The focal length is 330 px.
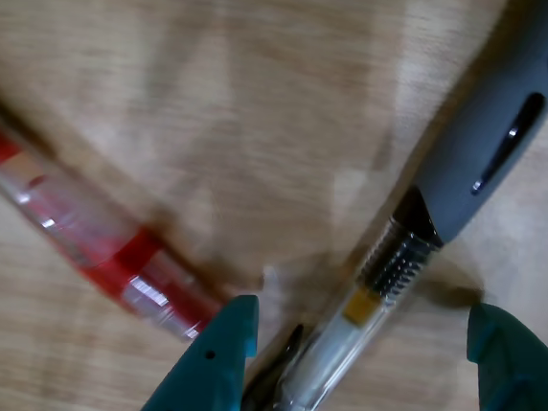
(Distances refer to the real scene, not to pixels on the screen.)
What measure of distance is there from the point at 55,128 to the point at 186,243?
0.064m

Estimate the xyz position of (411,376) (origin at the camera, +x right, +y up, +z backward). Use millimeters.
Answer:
(55, -68, -134)

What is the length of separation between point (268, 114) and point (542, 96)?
0.250 feet

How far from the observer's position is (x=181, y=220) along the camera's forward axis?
12.6cm

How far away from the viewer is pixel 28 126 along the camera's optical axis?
120 mm

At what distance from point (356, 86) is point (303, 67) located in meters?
0.018

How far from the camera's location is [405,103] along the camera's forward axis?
11.0cm

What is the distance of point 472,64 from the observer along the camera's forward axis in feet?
0.347

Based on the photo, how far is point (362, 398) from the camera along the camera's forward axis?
0.139m

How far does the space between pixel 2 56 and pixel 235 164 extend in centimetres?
9.2

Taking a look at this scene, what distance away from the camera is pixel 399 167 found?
0.114 meters

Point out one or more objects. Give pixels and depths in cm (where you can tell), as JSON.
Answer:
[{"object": "pale wooden table", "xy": [255, 90], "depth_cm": 11.1}, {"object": "grey-grip clear pen", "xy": [418, 253]}]

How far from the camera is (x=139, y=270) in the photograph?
0.120 metres

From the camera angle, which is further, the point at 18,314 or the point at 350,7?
the point at 18,314

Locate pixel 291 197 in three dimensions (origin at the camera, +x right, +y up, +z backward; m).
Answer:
(0.006, 0.003, -0.120)

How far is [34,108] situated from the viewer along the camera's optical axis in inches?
4.66
